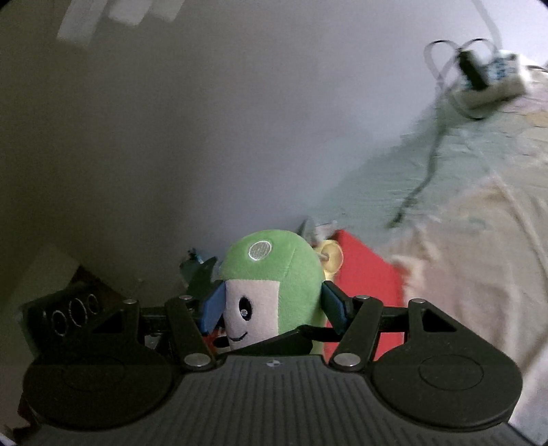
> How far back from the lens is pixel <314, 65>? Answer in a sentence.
Pixel <314, 65> is at a depth of 19.6 inches.
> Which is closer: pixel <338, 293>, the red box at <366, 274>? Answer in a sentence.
Measured from the camera, the closer of pixel <338, 293> and the red box at <366, 274> is pixel <338, 293>.
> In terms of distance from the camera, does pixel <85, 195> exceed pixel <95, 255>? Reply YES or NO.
NO.
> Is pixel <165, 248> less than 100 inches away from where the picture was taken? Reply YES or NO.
YES.
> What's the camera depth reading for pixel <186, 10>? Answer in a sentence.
The estimated depth of pixel <186, 10> from the camera is 17.2 inches.
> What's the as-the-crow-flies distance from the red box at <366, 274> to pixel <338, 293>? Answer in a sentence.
From the red box at <366, 274> to pixel <338, 293> it is 7.3 inches.
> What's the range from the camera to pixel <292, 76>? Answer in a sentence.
Pixel <292, 76> is at a depth of 21.0 inches.
